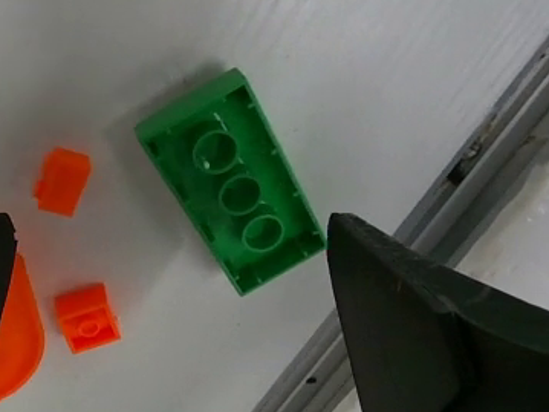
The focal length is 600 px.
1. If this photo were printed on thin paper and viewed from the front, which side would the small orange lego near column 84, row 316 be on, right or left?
Left.
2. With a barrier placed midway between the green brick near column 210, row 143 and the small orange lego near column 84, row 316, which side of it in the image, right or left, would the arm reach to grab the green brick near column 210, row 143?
Right.
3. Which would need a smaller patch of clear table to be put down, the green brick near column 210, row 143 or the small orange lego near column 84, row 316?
The small orange lego.
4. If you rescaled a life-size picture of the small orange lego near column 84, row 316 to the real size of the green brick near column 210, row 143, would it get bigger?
Yes.
